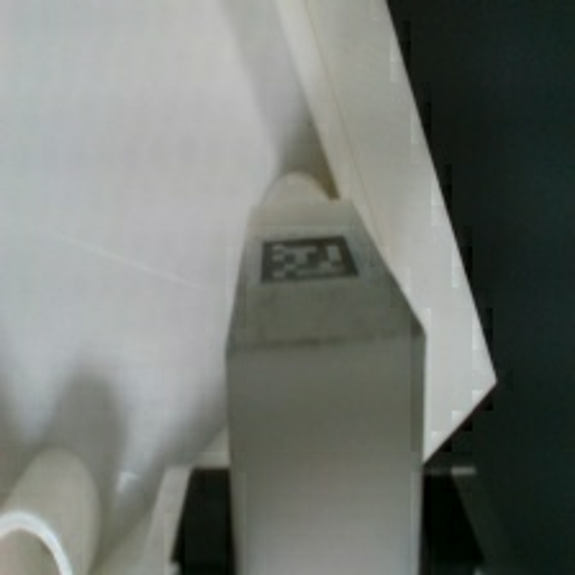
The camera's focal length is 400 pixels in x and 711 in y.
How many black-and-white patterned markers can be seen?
There is one black-and-white patterned marker.
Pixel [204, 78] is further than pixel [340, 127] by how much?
2.2 centimeters
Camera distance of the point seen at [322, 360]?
6.0 centimeters
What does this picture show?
A grey gripper finger with a black-and-white square-patterned marker reaches over a pale surface, with a white tube-like object at the lower left and a dark area on the right.
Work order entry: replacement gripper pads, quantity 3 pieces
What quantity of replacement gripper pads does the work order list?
The work order lists 3 pieces.
